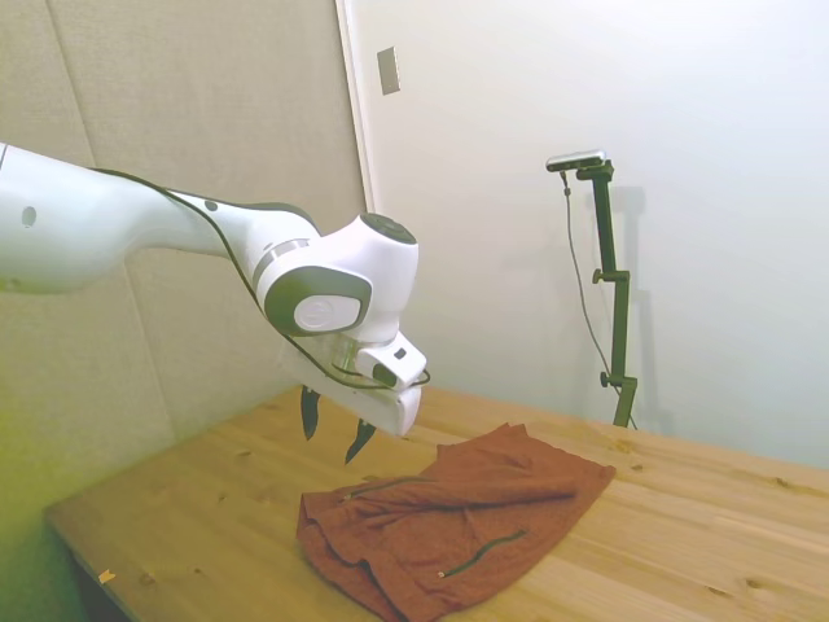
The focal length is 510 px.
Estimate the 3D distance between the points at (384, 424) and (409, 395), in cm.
6.1
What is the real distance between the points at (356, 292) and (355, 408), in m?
0.20
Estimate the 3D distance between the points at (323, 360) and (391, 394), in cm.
10.4
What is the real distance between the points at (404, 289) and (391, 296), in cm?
1.8
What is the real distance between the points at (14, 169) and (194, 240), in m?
0.19
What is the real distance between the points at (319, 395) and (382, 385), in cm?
12.0
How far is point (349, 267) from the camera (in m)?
0.53
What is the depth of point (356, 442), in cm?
68.9
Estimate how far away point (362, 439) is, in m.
0.68
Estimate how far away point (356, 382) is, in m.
0.65
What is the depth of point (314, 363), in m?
0.66
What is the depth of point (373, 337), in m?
0.59
